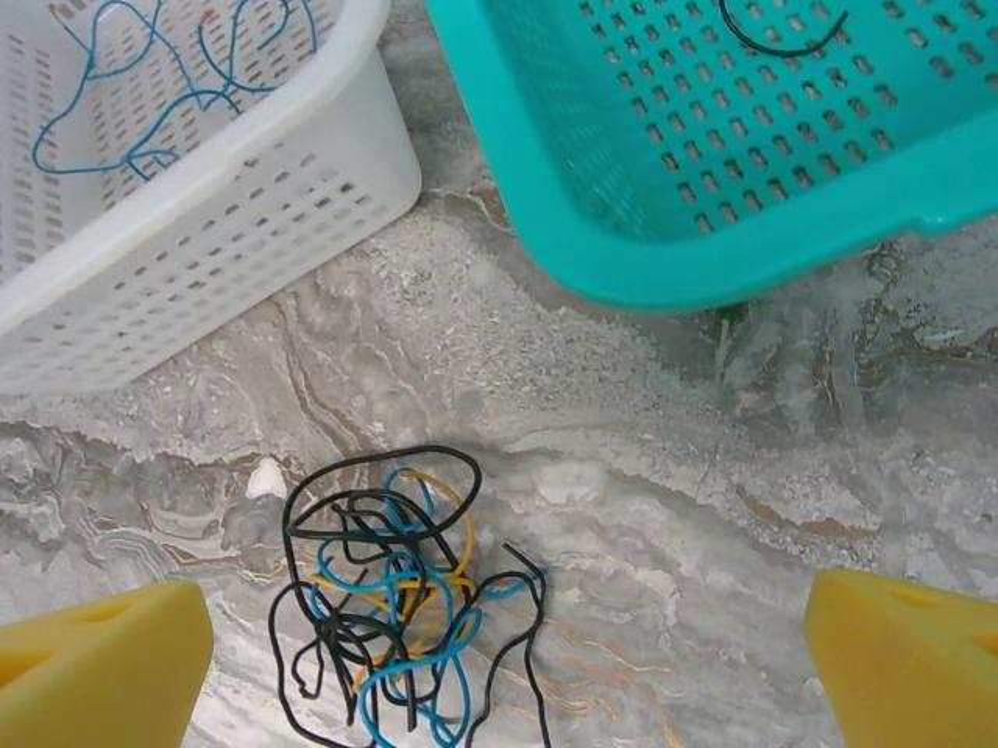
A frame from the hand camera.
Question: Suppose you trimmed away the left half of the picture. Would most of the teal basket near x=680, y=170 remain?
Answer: yes

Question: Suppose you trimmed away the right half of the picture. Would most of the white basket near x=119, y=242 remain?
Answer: yes

